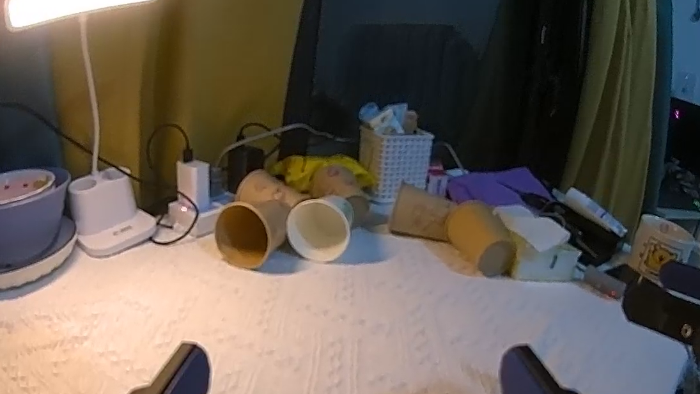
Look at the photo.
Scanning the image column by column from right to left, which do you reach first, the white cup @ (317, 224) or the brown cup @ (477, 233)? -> The brown cup
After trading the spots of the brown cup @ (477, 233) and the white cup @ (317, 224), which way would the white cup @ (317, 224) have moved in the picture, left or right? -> Right
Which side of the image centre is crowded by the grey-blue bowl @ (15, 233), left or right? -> Left
